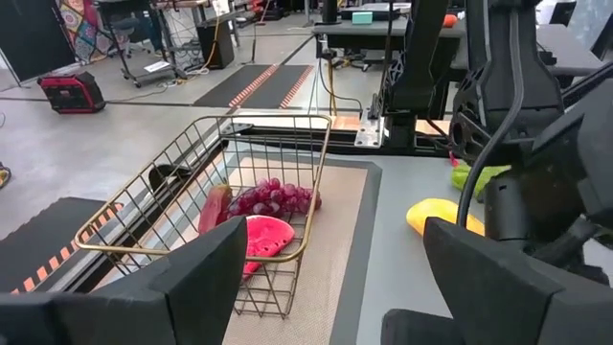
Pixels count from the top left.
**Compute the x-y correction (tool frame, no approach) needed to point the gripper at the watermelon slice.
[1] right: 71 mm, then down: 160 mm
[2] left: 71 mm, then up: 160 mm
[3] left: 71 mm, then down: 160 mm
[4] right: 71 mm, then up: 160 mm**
3

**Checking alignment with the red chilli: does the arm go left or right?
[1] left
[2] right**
1

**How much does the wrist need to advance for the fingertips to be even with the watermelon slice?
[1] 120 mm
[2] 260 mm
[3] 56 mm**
2

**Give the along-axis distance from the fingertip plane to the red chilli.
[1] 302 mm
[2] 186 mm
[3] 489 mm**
1

